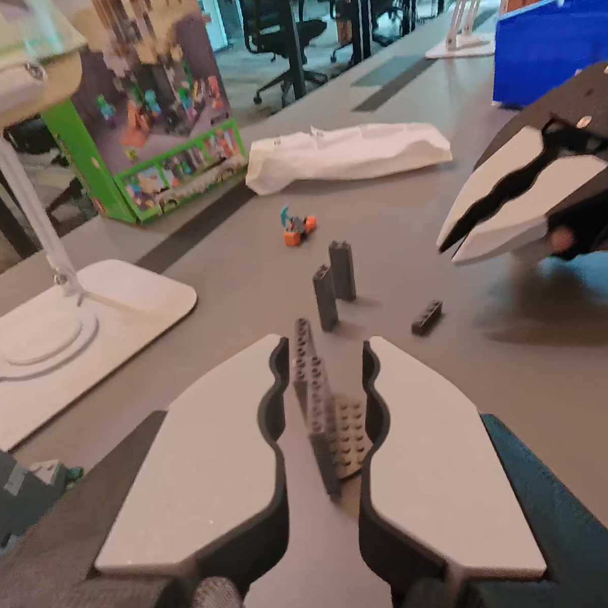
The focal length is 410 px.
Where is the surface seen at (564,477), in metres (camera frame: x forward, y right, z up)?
(0.192, 0.136, -0.091)

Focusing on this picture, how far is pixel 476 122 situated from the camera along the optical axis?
2.088 ft

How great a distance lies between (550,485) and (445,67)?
3.449ft

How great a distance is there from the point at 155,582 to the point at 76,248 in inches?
20.69

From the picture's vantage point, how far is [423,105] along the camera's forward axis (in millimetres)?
757

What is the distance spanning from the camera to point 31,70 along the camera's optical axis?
32.2 cm

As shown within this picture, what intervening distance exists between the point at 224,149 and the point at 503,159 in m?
0.41

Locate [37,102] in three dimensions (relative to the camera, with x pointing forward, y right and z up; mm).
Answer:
(337, -189, 138)

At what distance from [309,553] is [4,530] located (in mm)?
149

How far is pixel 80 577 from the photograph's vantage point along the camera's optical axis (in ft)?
0.18

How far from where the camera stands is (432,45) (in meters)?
1.14

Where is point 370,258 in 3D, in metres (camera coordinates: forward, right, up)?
(0.387, 0.063, 0.037)

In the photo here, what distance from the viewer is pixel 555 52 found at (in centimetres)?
58.8

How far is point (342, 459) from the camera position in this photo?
22.4 centimetres

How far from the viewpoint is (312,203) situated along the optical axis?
0.50 m

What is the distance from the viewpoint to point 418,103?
0.77 metres
